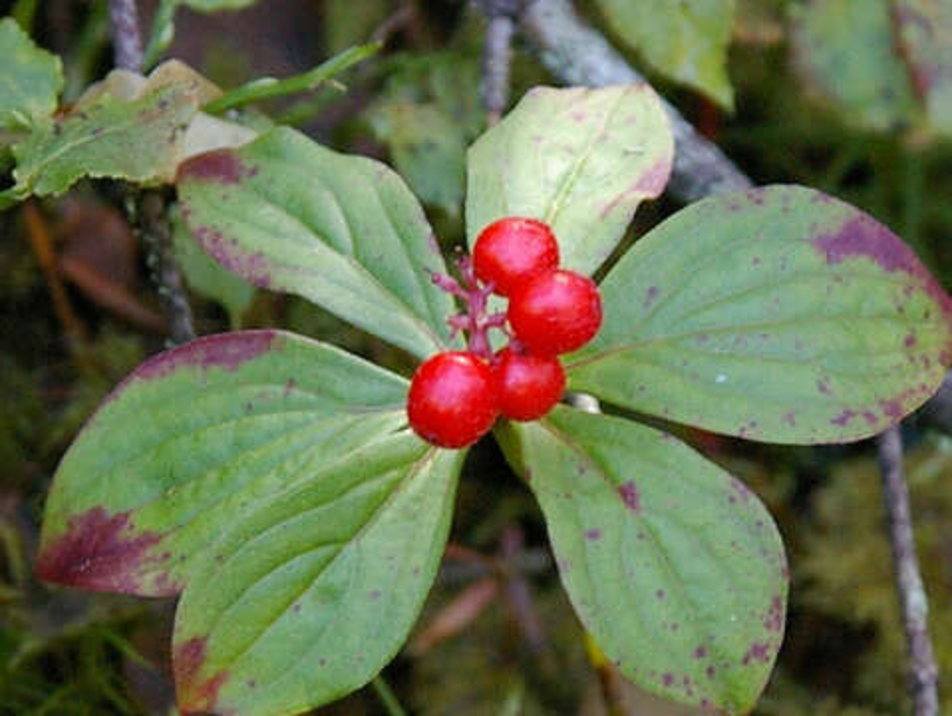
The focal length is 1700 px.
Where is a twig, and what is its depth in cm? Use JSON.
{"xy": [163, 265], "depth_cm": 19.5}
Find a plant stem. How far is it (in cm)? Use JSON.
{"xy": [291, 82], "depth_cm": 18.6}
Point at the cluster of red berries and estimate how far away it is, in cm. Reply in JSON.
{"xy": [531, 333], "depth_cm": 15.5}
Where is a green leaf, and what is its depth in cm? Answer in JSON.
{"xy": [205, 454], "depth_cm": 16.5}
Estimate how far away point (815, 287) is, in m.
0.165
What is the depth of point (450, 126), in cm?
22.9
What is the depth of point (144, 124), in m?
0.174
